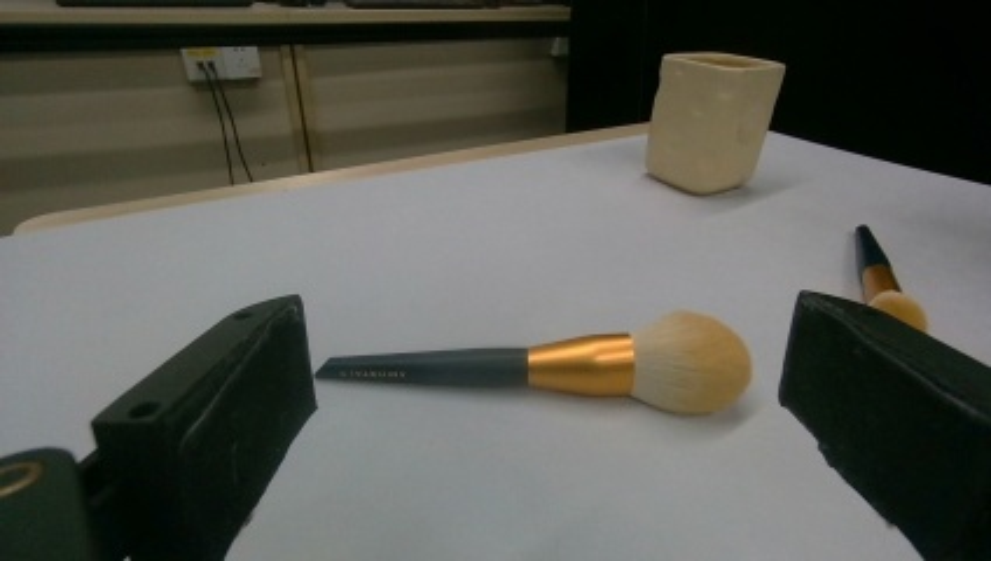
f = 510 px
Can you estimate how long the gold ferrule at column 583, row 365 is in mm? Digits only.
44

Now find how far the cup at column 721, row 87 is from the small brush at column 676, row 365. Give it in mm. Digits only.
287

open gripper how much for the cup at column 721, row 87 in mm? Digits only.
97

The gold ferrule at column 583, row 365: how wide in mm? Digits only.
25

Need to know the nearer one: the small brush at column 676, row 365 or the cup at column 721, row 87.
small brush

